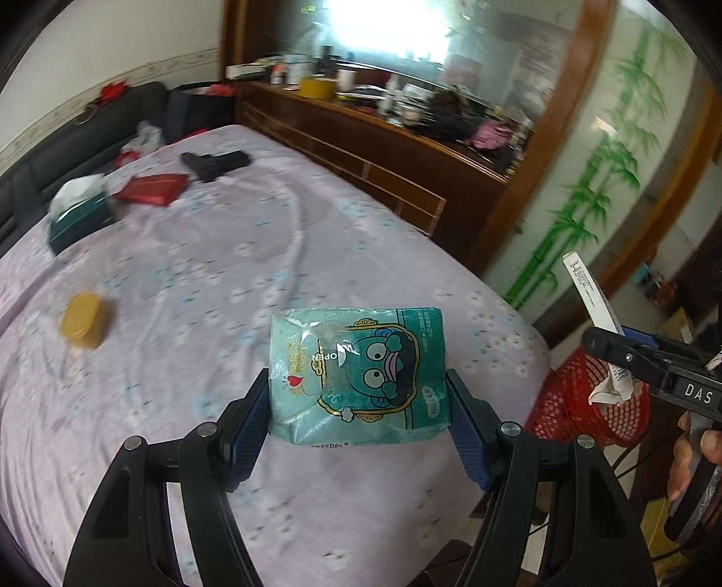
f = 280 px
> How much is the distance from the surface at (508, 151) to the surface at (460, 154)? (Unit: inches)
About 3.9 in.
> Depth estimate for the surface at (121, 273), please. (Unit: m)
Maybe 0.278 m.
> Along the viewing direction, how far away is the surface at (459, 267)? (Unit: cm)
Close to 38.0 cm.
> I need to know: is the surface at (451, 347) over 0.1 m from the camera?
Yes
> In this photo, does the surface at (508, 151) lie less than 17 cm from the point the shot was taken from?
No
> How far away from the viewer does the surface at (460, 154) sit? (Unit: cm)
Estimated at 46.2 cm.
